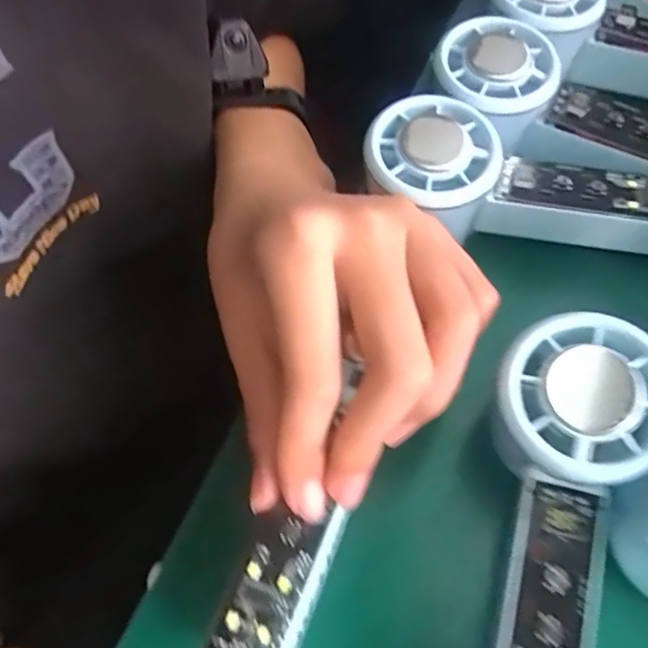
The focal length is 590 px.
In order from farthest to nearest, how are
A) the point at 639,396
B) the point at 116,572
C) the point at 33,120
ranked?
the point at 116,572 > the point at 33,120 > the point at 639,396

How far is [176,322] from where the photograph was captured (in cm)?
31.8

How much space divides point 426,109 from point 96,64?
14.3 centimetres

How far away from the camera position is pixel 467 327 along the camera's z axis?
193mm

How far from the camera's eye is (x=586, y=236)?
26.7cm

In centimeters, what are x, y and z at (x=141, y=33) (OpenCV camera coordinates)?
(-8.1, -13.0, 26.6)

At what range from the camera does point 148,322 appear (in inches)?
12.38

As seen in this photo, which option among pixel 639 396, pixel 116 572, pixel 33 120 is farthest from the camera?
pixel 116 572

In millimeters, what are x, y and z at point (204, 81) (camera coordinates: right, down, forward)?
(-60, -123, 301)

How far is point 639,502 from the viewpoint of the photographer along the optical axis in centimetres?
20.1

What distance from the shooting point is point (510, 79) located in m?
0.262

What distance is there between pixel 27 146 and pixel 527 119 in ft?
0.721

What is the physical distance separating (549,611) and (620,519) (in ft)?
0.154

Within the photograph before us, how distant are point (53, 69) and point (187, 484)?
201mm

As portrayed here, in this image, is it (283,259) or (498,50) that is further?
(498,50)

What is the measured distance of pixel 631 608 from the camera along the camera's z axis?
0.217 meters

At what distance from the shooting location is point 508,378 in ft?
0.647

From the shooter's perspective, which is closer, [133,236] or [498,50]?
[498,50]

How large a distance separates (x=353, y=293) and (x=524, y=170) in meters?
0.117

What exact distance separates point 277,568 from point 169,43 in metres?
0.234

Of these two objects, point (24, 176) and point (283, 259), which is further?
point (24, 176)

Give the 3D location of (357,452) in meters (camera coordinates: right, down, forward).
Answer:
(0.011, 0.041, 0.192)

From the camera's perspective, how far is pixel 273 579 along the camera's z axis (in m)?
0.199
